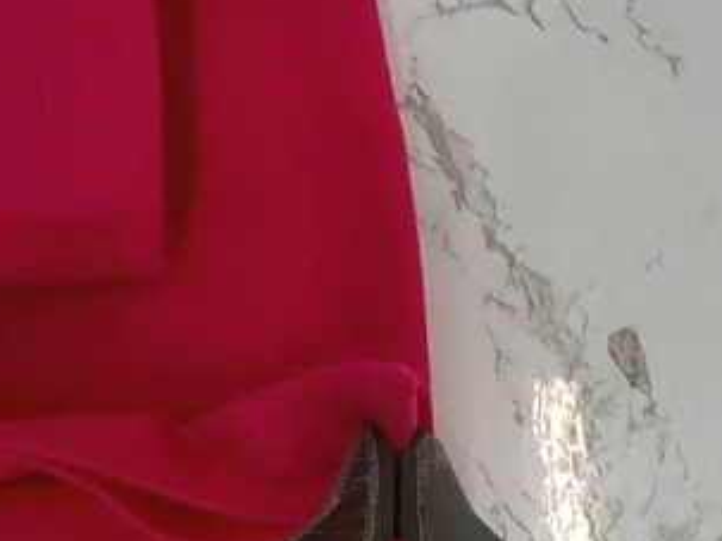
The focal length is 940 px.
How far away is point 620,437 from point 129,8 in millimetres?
131

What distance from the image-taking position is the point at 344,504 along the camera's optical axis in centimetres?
11.0

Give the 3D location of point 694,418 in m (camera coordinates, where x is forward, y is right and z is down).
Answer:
(0.197, 0.072, 0.032)

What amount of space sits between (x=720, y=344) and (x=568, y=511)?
0.160 feet

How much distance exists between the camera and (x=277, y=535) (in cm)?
17.1

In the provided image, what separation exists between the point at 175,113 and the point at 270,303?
4.1cm

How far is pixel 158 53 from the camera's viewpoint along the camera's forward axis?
179 millimetres

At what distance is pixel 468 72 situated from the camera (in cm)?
19.6

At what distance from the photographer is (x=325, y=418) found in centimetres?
16.8

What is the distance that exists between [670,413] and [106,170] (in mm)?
125

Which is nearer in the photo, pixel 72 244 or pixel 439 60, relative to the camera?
pixel 72 244

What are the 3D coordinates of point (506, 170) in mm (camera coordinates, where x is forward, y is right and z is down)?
(196, 31, -21)

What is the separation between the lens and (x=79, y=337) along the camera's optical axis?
180mm

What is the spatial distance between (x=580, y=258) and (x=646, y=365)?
0.027 m

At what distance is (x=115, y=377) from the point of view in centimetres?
18.0

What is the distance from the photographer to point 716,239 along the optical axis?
0.195 meters

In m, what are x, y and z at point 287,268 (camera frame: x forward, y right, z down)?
(0.182, -0.014, 0.000)

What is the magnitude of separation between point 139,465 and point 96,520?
18mm

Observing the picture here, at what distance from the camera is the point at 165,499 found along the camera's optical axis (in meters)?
0.175
